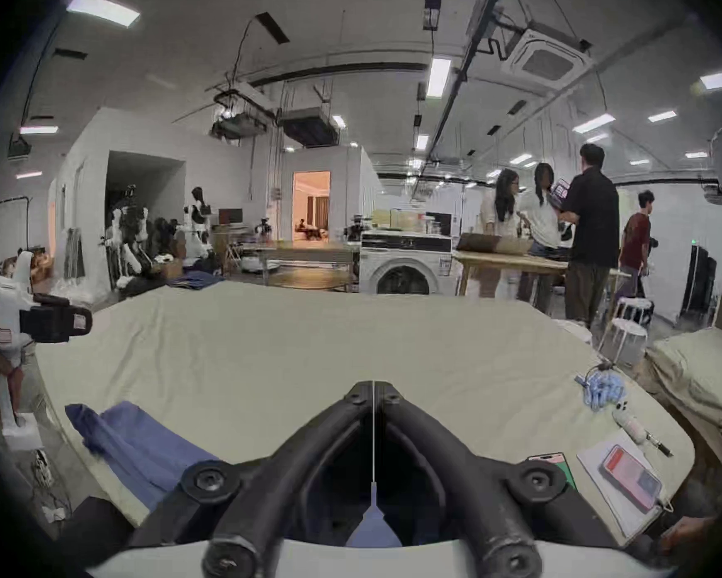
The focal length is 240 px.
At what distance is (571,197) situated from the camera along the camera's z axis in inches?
40.71

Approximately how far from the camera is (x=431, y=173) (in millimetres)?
7535

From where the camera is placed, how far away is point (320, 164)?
5.913m

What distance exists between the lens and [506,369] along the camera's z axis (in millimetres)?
500

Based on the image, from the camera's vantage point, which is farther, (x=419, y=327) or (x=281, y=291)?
(x=281, y=291)

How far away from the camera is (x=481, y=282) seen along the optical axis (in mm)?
2071

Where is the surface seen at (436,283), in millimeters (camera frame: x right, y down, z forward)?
(482, -36, 1465)

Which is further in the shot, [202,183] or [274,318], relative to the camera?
[202,183]

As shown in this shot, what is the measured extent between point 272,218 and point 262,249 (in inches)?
197.95

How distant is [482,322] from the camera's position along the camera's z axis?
2.618 feet

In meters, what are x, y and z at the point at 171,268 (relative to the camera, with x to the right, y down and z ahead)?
(-2.593, -0.255, 2.557)

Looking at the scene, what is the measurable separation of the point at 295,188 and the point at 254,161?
1.484m

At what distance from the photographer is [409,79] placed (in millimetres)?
4704

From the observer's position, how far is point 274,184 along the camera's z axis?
5.851m

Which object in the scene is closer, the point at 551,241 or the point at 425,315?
the point at 425,315

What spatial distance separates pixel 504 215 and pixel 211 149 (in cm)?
599.0

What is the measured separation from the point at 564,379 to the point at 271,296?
1145mm
